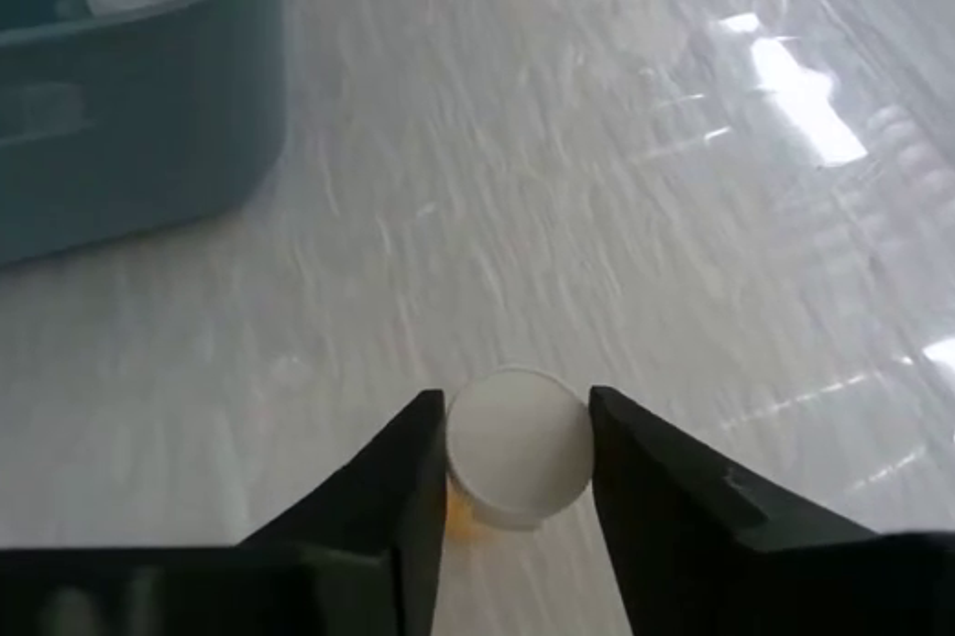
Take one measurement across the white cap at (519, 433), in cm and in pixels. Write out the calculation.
Physical size ≈ 2.5 cm
Opposite edges: (519, 369), (519, 528)
Size in pixels = 528 − 369 = 159 px
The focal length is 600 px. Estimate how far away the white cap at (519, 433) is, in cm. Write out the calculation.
Depth = focal length × physical size / size in pixels = 600 × 2.5 / 159 = 9.4 cm
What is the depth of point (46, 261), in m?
0.167
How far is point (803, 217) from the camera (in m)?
0.200
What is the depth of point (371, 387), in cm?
16.0
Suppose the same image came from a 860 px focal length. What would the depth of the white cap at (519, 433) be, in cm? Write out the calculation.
Depth = focal length × physical size / size in pixels = 860 × 2.5 / 159 = 13.5 cm
